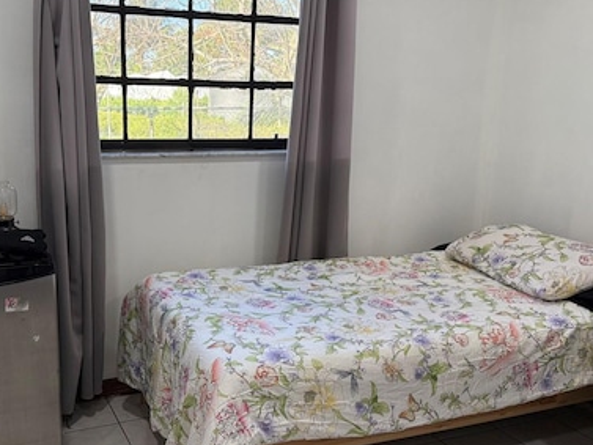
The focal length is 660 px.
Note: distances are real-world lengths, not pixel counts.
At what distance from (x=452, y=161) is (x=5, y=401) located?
8.57 ft

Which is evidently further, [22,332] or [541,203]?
[541,203]

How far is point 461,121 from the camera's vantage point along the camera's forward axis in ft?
12.4

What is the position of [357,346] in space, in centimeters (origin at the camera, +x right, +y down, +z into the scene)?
(21, 43, 229)

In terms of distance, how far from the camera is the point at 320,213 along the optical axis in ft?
11.0

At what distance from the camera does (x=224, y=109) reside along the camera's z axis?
326 centimetres

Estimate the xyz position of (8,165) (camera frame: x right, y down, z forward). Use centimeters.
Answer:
(-124, -24, 274)

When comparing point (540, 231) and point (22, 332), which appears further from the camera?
point (540, 231)

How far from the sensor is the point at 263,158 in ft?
10.7

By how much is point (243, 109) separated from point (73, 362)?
1.46 metres

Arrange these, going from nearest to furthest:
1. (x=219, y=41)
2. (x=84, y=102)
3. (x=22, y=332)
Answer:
(x=22, y=332) < (x=84, y=102) < (x=219, y=41)

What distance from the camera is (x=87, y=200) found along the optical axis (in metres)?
2.74

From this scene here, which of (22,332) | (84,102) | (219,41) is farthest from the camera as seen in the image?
(219,41)

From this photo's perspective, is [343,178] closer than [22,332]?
No

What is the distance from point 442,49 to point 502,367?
1.83 m

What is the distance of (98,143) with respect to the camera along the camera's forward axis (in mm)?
2767

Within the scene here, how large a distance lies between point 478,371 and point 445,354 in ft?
0.56

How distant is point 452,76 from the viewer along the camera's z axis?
3694 millimetres

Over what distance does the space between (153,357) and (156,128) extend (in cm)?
113

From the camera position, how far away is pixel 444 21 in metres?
3.61

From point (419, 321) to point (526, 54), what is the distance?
1816mm

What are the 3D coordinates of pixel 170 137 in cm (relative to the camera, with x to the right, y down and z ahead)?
(-61, -41, 316)

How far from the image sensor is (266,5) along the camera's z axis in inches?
128
